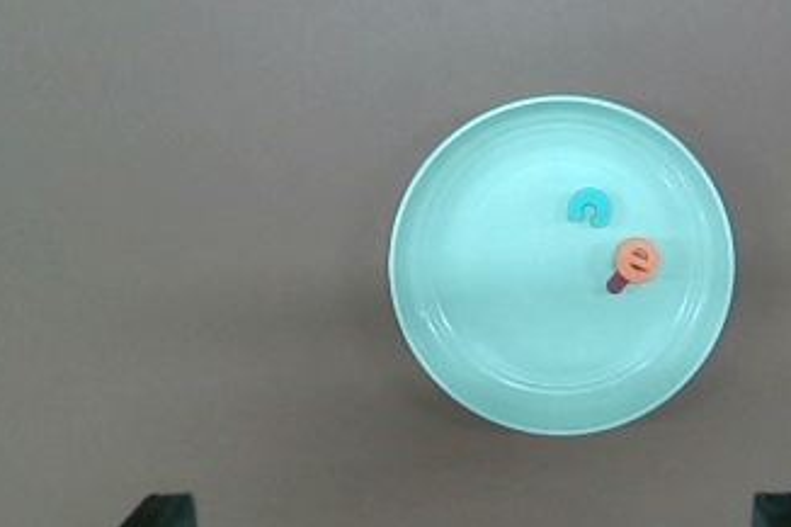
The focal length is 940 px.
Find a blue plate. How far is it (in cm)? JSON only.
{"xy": [510, 316], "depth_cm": 55.9}
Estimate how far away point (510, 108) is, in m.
0.529
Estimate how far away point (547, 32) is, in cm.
55.3
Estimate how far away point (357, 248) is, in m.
0.561
